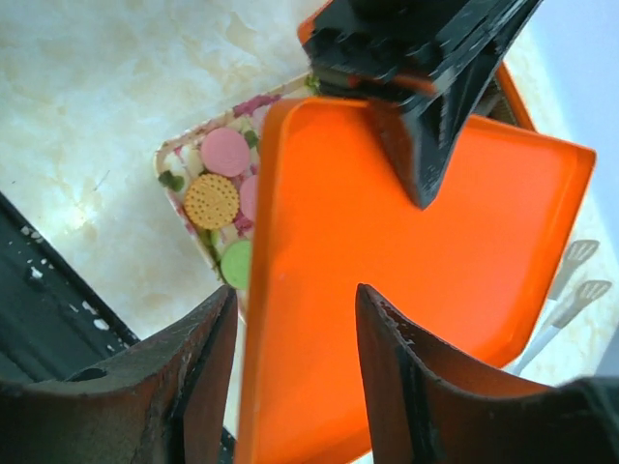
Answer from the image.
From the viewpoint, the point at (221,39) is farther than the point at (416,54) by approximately 0.234 m.
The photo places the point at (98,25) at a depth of 0.328 m.
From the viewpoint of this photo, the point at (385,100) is 0.168 m away.
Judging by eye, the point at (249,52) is 0.398 m from the camera.
